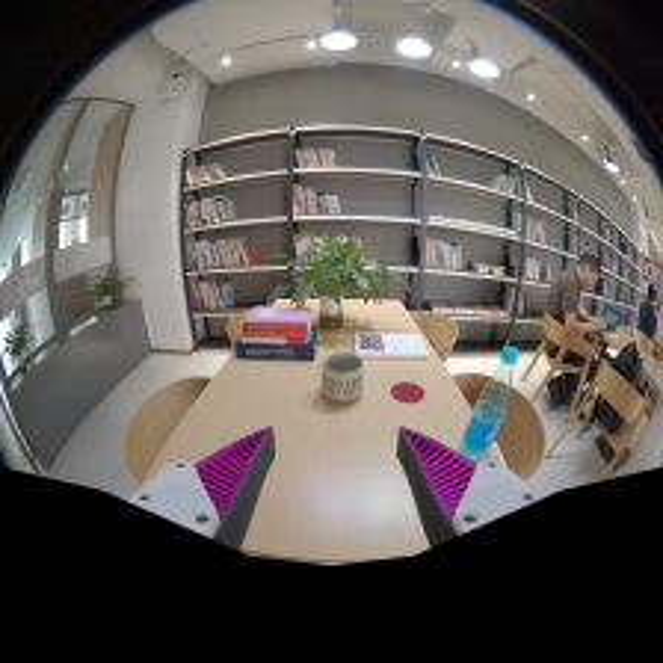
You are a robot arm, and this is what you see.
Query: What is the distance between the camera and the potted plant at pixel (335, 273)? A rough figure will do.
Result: approx. 832 millimeters
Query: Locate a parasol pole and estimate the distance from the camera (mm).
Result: parasol pole not found
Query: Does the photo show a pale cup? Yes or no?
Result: yes
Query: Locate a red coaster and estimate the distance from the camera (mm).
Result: (406, 389), 640 millimeters
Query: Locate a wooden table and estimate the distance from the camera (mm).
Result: (327, 445), 467 millimeters
